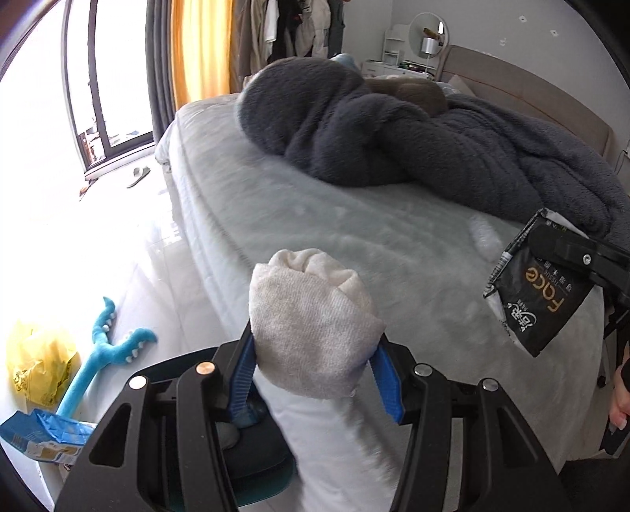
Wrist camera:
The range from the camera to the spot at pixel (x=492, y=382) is 0.060 meters.
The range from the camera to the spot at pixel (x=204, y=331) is 0.604 meters.
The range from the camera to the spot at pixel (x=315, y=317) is 0.096 meters.
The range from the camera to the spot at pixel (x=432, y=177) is 0.292 meters.
